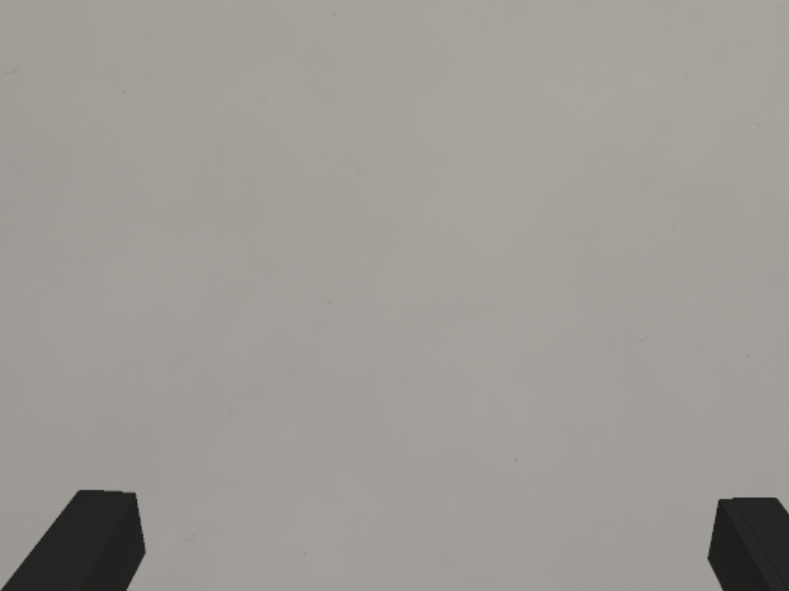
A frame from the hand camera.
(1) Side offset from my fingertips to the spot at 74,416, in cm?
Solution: Approximately 11.2 centimeters left.
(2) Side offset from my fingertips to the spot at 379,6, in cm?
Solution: Approximately 1.7 centimeters left.
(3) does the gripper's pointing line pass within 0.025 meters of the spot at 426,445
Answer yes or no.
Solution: no
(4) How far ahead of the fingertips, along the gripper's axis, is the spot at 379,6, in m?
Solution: Roughly 0.137 meters.
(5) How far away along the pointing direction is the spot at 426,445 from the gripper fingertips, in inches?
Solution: 3.2 inches in the pointing direction.
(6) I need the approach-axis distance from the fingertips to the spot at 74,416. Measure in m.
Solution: Roughly 0.078 meters.
